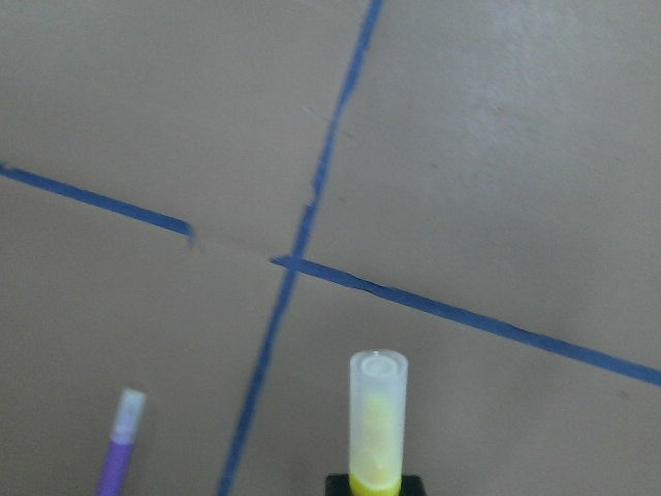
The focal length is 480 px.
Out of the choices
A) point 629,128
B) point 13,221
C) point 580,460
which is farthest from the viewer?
point 13,221

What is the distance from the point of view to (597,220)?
0.339m

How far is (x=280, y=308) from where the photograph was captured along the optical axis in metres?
0.357

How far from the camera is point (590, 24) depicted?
35.9cm

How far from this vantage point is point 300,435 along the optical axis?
1.123ft

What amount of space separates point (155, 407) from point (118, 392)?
0.032 m

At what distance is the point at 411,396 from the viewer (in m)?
0.337

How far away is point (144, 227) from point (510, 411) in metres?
0.306

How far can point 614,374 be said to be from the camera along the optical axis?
0.324m

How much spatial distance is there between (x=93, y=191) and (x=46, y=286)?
0.085 m

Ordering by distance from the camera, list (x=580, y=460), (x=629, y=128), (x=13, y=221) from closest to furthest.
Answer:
(x=580, y=460) < (x=629, y=128) < (x=13, y=221)

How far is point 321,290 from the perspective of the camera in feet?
1.167

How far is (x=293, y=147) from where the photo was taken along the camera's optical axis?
375 mm

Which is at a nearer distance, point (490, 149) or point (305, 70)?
point (490, 149)

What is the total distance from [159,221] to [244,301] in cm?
9.5

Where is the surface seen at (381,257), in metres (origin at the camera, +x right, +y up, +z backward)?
(0.037, -0.008, -0.354)

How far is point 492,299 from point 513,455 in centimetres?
10.6

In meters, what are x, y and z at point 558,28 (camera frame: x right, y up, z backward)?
(0.172, 0.166, -0.362)

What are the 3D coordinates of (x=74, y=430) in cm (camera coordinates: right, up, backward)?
(-19.6, -14.0, -36.3)

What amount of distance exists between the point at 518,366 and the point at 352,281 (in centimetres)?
13.0

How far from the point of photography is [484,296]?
0.341 metres

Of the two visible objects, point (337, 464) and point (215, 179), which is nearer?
point (337, 464)

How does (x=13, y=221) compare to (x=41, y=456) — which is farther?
(x=13, y=221)
